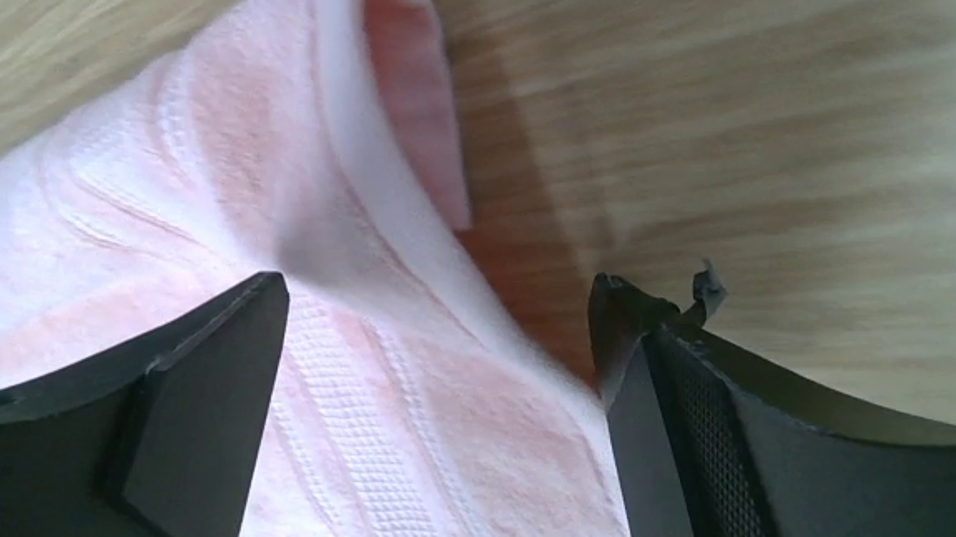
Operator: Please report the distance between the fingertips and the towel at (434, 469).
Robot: About 0.08 metres.
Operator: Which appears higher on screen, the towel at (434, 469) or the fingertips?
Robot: The fingertips.
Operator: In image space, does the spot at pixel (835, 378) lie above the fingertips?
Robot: No.
